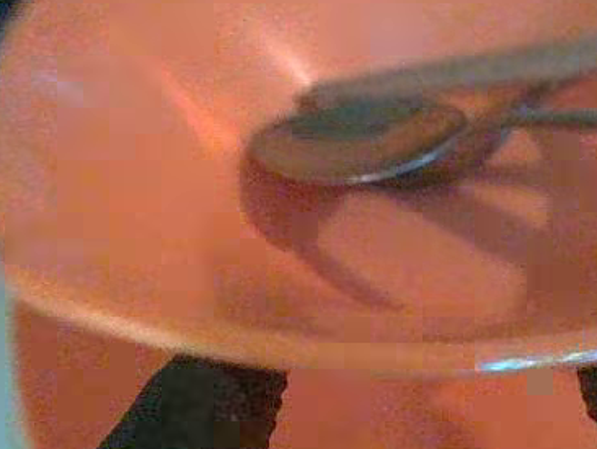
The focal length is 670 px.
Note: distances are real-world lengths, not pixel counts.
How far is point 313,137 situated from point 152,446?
0.382ft

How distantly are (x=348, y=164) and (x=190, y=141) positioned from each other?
0.135 feet

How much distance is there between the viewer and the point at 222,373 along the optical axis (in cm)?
7.7

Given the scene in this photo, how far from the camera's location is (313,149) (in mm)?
171

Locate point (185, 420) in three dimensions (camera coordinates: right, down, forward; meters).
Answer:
(-0.012, 0.021, 0.071)

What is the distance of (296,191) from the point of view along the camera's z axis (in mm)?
177

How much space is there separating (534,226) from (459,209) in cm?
1.9

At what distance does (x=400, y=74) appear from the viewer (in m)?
0.18

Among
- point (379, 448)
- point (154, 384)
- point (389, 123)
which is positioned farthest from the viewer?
point (389, 123)

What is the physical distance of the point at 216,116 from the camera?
0.600 ft

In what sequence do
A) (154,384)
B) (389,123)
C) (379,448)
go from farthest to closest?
(389,123), (379,448), (154,384)

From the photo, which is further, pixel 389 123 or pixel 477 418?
pixel 389 123

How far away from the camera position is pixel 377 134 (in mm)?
166

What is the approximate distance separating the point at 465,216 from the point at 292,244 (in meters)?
0.04

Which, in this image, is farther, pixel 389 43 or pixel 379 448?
pixel 389 43

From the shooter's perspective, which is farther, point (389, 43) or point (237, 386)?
point (389, 43)

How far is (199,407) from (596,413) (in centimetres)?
5.3

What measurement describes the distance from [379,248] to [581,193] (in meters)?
0.05

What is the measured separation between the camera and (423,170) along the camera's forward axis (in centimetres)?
16.6

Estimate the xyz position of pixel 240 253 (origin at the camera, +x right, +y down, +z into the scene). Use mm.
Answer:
(-13, 7, 157)

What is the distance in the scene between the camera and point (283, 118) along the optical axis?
187mm

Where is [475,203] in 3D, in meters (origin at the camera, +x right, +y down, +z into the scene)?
(0.045, -0.005, 0.167)

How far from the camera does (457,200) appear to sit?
0.552 ft
